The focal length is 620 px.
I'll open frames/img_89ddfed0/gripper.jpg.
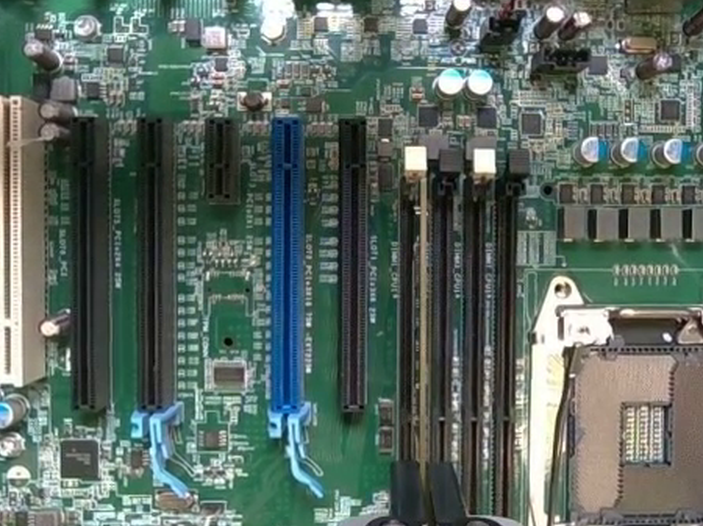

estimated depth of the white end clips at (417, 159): 0.178 m
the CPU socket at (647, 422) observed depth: 0.198 m
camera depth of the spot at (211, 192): 0.192 m
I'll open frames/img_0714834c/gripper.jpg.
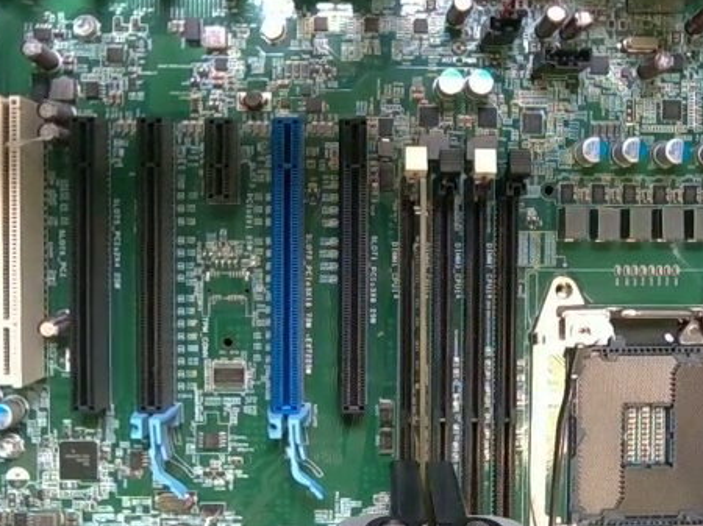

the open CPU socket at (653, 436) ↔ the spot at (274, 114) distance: 0.161 m
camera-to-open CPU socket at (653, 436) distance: 0.197 m
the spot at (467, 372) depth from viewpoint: 0.197 m
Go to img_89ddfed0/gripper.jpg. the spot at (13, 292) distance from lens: 0.184 m
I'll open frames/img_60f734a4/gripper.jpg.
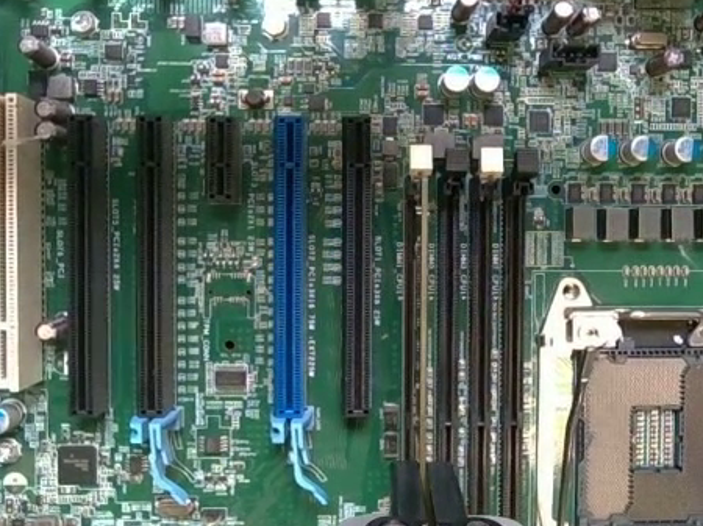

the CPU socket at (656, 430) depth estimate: 0.193 m
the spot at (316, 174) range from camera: 0.193 m
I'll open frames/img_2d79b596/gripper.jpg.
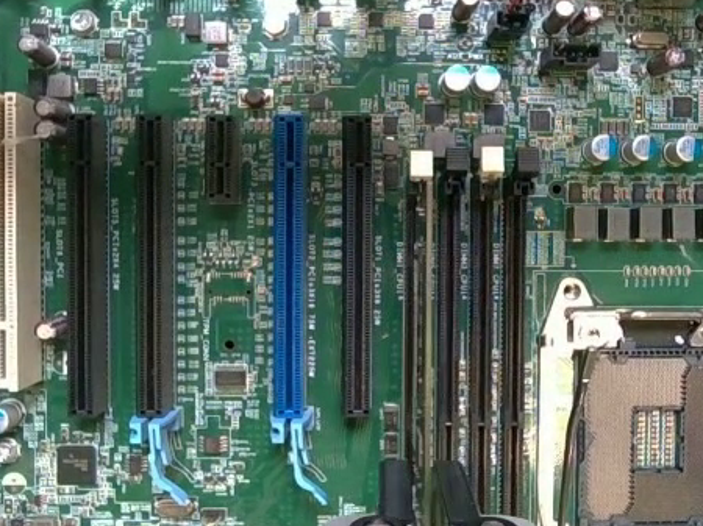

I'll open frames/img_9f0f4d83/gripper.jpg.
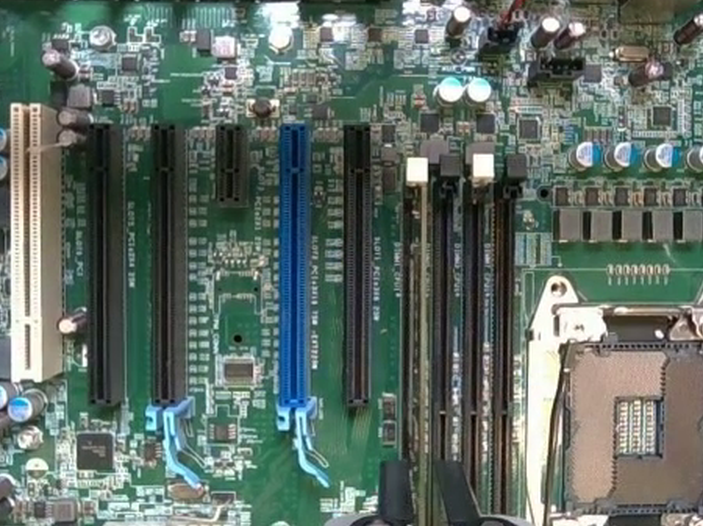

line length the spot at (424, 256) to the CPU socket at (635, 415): 0.091 m
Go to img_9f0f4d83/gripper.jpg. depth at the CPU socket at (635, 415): 0.206 m
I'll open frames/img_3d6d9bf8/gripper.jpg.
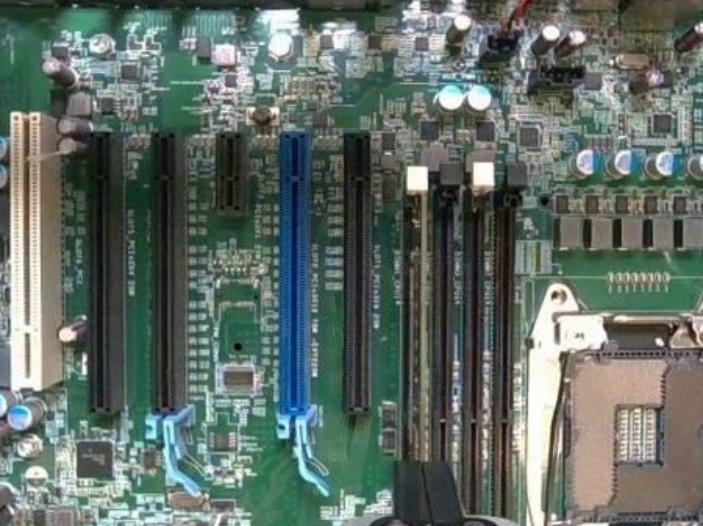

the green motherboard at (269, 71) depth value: 0.204 m
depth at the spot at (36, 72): 0.204 m
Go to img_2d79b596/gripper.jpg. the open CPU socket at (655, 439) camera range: 0.193 m
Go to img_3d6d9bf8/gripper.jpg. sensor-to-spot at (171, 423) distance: 0.194 m
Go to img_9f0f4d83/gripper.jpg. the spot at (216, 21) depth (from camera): 0.204 m
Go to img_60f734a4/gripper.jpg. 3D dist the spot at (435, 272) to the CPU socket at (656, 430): 0.088 m
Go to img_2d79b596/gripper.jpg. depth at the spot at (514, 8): 0.172 m
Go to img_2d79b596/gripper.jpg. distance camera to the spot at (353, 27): 0.191 m
